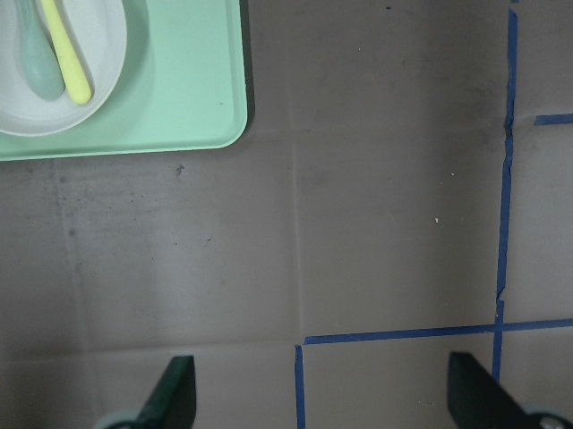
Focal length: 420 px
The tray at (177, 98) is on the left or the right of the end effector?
left
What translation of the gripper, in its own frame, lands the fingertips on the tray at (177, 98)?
127 mm left, 149 mm up, 278 mm forward
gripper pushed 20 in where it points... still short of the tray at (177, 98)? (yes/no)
no
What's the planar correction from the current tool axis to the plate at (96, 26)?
202 mm left, 217 mm up
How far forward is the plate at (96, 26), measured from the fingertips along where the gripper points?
267 mm
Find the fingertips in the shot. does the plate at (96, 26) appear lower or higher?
higher
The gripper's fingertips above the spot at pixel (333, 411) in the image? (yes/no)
yes
